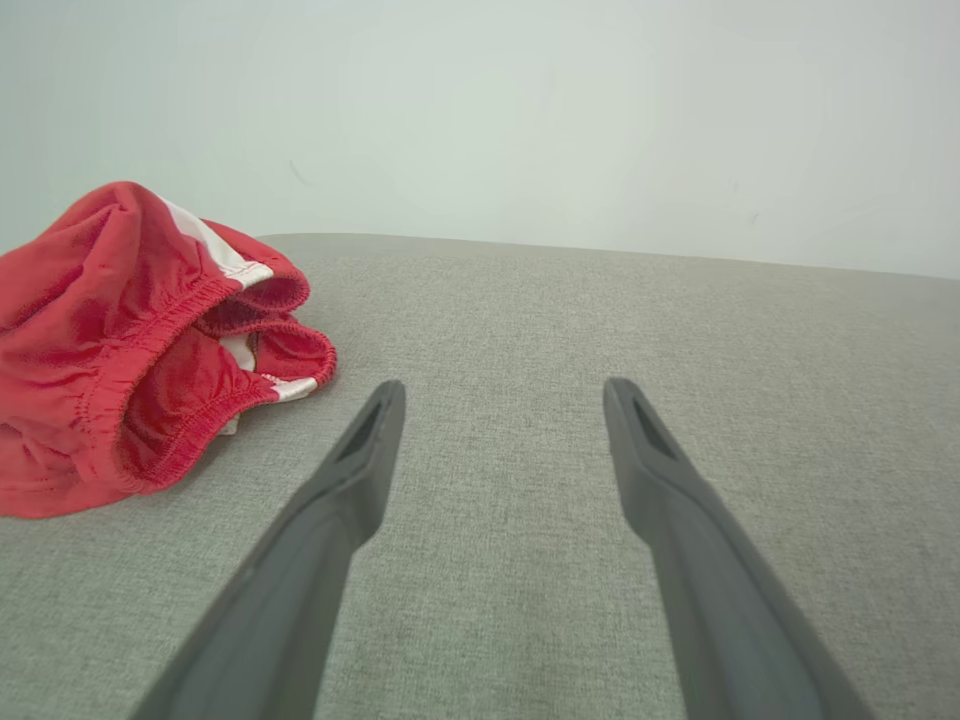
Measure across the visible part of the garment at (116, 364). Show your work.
True size ≈ 11.3 cm
Edge pixels: (48, 229), (176, 480)
Apparent size = √((176 - 48)² + (480 - 229)²) = 282 px
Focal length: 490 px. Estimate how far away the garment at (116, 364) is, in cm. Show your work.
Distance = focal length × true size / apparent size = 490 × 11.3 / 282 = 19.6 cm
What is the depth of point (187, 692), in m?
0.051
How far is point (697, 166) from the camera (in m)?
0.567
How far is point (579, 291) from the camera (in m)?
0.361
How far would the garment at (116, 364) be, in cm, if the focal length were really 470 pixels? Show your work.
Distance = focal length × true size / apparent size = 470 × 11.3 / 282 = 18.8 cm
